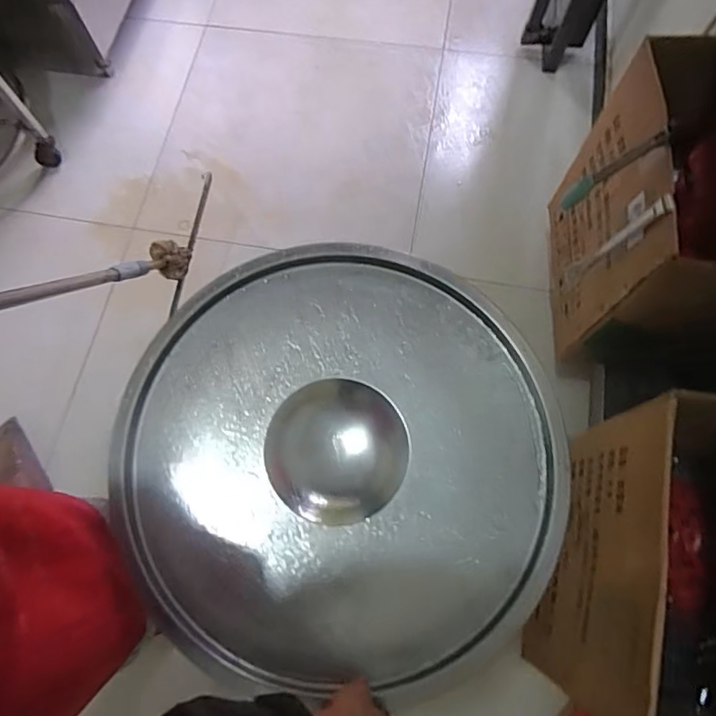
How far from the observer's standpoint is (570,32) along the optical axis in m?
1.482

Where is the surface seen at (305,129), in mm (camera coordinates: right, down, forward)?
(-156, -671, 1516)

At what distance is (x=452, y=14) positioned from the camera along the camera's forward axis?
1.625 meters

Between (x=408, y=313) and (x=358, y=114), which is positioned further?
(x=358, y=114)

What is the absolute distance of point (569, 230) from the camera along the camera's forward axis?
1.123 metres

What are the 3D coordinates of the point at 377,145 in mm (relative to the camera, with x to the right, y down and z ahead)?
(55, -611, 1496)

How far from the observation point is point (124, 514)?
2.373ft

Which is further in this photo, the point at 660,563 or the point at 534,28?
the point at 534,28

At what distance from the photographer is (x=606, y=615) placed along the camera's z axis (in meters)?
0.715

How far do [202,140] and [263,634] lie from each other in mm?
1323

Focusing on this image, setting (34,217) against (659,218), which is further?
(34,217)

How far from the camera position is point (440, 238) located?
1.616 metres

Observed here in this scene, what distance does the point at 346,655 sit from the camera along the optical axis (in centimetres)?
69.5

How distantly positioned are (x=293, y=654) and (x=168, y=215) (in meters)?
1.154

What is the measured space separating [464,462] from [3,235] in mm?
1370

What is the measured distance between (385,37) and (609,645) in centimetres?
163.9

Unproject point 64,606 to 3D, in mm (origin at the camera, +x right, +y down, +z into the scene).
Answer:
(-331, 278, 600)

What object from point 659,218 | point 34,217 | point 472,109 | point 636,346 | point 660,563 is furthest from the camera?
point 472,109

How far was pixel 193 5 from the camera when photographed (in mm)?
1570

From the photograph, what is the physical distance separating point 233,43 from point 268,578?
1547mm

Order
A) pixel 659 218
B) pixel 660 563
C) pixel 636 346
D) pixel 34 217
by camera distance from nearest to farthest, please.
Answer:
pixel 660 563 → pixel 659 218 → pixel 636 346 → pixel 34 217

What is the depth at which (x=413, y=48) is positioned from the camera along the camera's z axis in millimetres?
1594

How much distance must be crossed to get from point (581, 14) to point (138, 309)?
4.869ft
